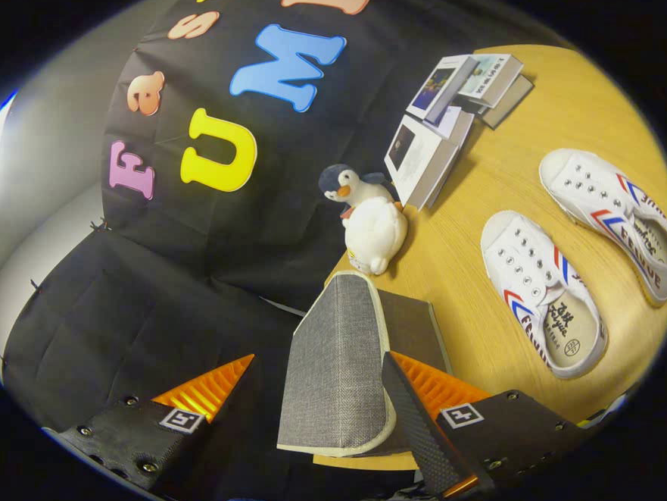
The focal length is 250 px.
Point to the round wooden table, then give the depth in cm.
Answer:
(510, 176), 29.7 cm

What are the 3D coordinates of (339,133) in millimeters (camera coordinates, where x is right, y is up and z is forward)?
(24, 430, 712)

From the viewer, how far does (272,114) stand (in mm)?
667

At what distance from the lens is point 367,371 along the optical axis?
19.5 cm

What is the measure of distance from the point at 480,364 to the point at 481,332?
0.162 feet

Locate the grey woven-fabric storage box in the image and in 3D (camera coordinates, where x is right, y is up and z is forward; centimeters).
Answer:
(405, 327), at (9.3, -11.1, 29.4)

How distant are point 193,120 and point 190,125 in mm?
26

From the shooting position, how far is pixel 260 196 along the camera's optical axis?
0.858 meters

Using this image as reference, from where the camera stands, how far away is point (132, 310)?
72.5cm

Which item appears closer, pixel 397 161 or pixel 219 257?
pixel 397 161

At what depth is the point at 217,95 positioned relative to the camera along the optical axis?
604 mm

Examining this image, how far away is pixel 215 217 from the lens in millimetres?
907

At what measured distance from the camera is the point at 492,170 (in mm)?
338

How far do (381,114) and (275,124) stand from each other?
340 mm

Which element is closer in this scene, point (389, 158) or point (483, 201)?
point (483, 201)

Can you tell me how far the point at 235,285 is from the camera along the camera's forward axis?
1129mm

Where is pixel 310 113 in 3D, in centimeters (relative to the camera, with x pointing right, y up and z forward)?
(-6.5, 49.5, 66.8)

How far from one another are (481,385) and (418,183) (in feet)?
1.263

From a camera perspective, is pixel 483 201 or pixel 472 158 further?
pixel 472 158

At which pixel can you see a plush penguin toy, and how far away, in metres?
(370,220), 0.520 metres
